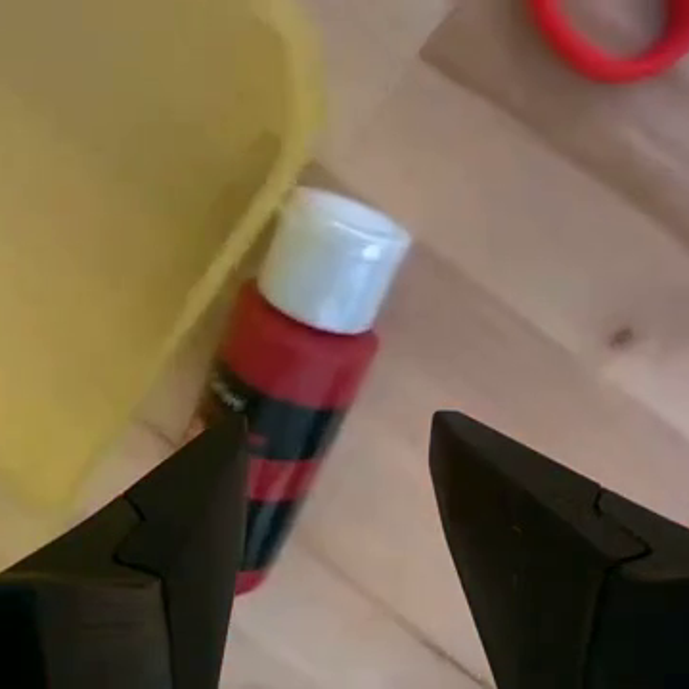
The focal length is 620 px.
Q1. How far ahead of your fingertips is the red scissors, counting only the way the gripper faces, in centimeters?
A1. Approximately 3.5 cm.

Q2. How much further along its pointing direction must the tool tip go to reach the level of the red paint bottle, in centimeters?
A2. 3.1 cm more.

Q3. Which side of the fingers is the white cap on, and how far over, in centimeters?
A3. Roughly 0.1 cm left for the white cap.

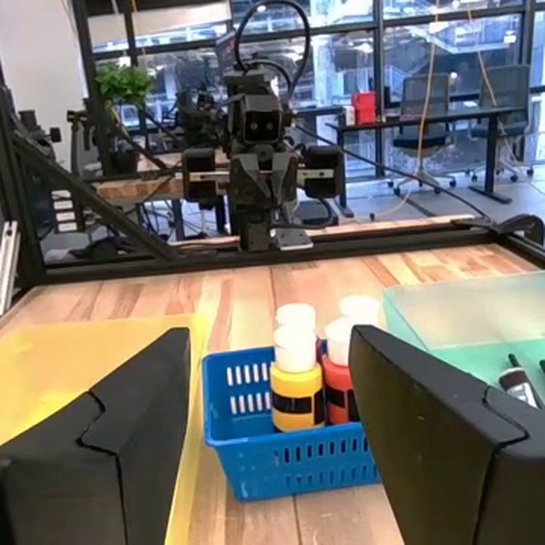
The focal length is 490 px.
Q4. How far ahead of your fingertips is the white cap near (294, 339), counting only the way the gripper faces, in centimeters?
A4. Approximately 18.0 cm.

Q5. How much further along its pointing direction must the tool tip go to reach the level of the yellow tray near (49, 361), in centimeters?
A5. 30.8 cm more.

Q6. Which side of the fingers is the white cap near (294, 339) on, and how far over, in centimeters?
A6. Roughly 2.8 cm right for the white cap near (294, 339).

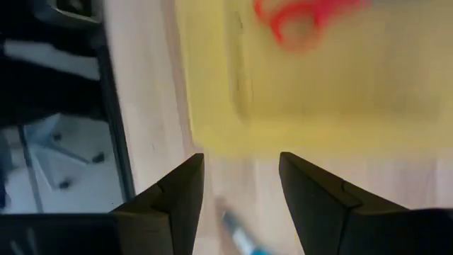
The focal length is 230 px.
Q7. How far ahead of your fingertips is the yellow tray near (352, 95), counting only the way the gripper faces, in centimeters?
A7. Approximately 7.6 cm.

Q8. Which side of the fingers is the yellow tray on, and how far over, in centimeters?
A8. Roughly 8.7 cm right for the yellow tray.

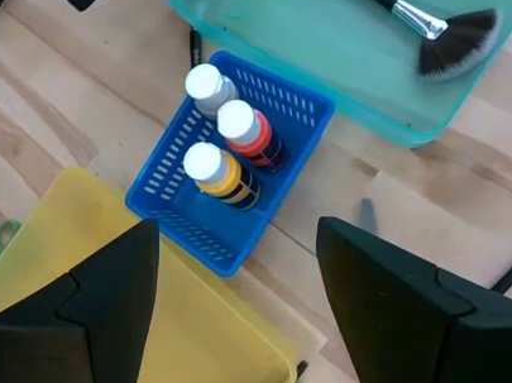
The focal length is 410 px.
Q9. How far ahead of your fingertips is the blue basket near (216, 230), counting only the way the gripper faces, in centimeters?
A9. Approximately 22.9 cm.

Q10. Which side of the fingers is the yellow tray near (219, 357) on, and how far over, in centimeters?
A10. Roughly 0.1 cm left for the yellow tray.

